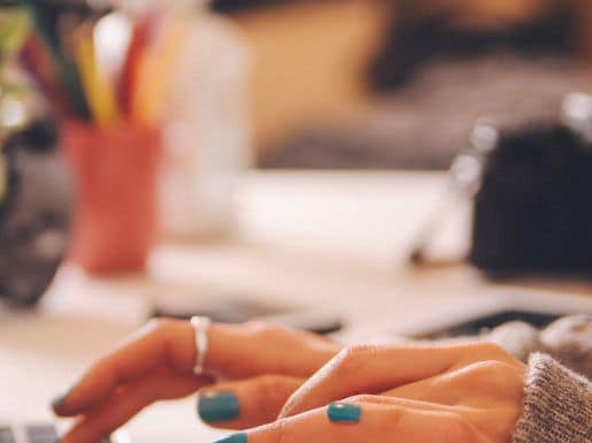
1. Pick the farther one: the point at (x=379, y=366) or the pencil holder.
The pencil holder.
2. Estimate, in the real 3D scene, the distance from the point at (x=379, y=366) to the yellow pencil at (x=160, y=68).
45.8 cm.
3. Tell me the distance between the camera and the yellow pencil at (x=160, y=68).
101.1 cm.
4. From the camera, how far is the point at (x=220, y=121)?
111.8 cm.
